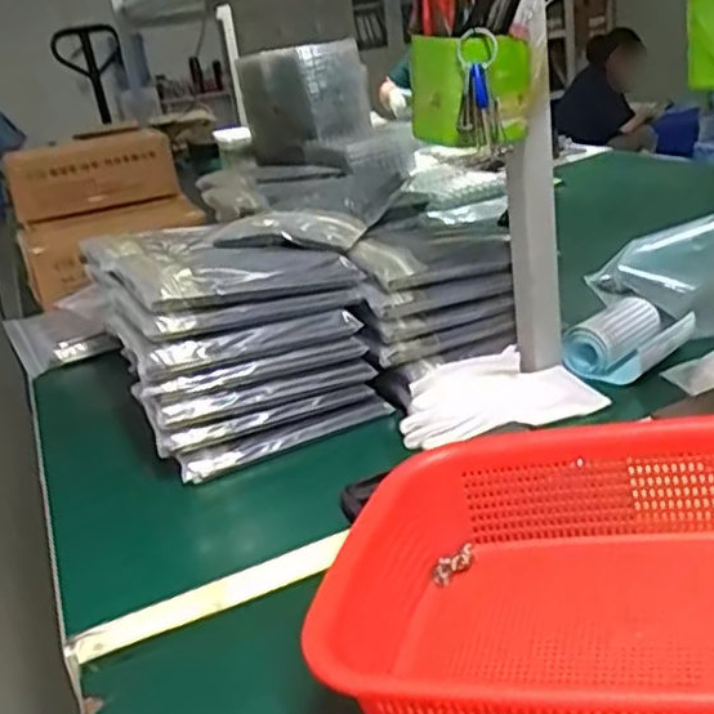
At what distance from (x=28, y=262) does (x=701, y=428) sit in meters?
1.06

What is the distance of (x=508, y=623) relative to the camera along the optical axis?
48.8cm

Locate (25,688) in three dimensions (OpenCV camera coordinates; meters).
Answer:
(-0.842, 0.843, 2.162)

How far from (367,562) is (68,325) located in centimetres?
76.8

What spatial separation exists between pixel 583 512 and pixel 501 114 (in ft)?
1.03

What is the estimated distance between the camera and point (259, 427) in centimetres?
70.8

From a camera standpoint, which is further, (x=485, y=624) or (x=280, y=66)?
(x=280, y=66)

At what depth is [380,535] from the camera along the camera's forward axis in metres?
0.47

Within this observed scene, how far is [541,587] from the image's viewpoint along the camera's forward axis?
497 millimetres

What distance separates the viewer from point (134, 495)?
819 millimetres

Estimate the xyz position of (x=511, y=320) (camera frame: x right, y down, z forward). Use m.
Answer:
(0.149, -0.036, 0.781)

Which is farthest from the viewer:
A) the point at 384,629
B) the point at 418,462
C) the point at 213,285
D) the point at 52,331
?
the point at 52,331

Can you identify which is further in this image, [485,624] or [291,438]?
[291,438]

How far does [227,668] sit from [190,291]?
12.01 inches

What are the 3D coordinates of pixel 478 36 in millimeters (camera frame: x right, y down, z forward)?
(91, -239, 594)

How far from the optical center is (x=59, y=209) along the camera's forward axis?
1492mm

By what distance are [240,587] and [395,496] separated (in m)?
0.14

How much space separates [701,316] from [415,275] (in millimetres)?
325

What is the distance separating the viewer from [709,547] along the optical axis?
0.46m

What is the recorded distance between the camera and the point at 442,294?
0.73 metres

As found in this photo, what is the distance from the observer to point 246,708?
442mm

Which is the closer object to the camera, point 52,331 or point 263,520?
point 263,520

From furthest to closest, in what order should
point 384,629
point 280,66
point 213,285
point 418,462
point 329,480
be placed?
1. point 280,66
2. point 329,480
3. point 213,285
4. point 418,462
5. point 384,629
